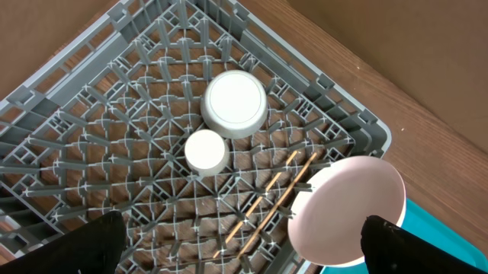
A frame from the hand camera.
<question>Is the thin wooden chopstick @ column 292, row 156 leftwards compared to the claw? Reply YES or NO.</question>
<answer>NO</answer>
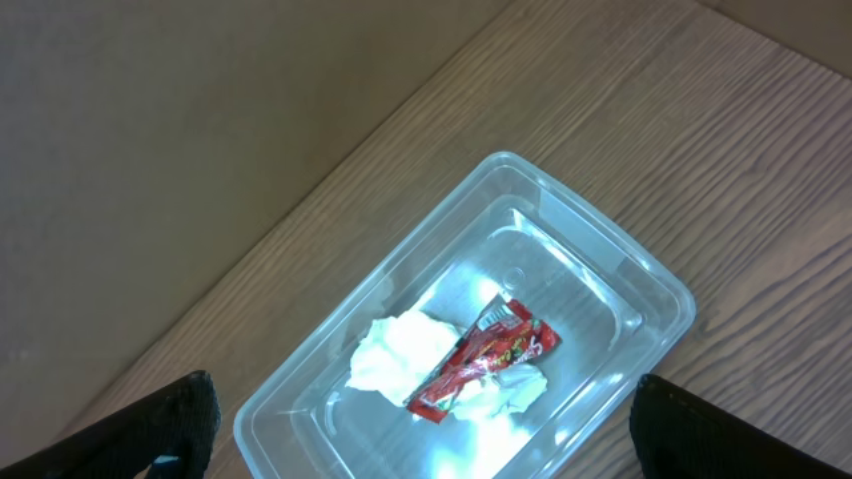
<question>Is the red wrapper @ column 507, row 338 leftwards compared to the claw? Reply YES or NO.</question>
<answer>NO</answer>
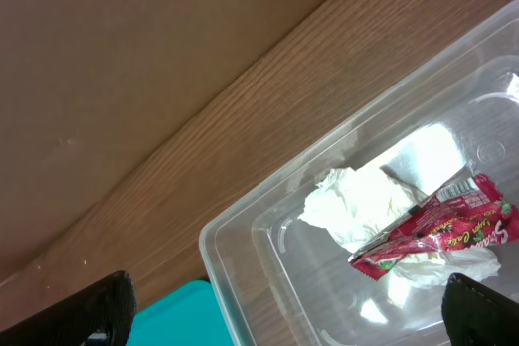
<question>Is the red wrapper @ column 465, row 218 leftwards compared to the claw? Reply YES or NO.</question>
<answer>NO</answer>
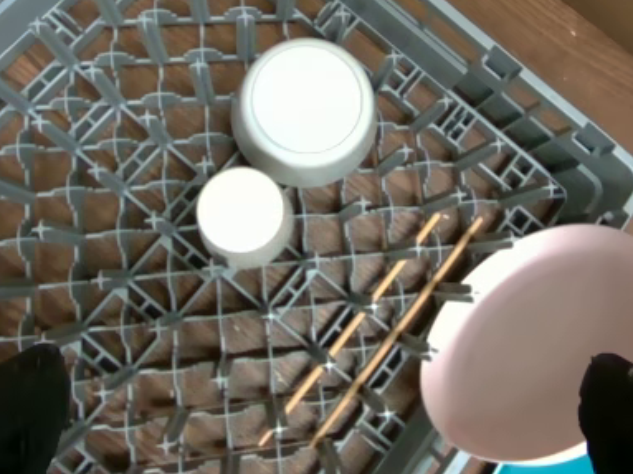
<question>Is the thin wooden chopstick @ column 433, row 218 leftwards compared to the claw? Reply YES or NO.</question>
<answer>NO</answer>
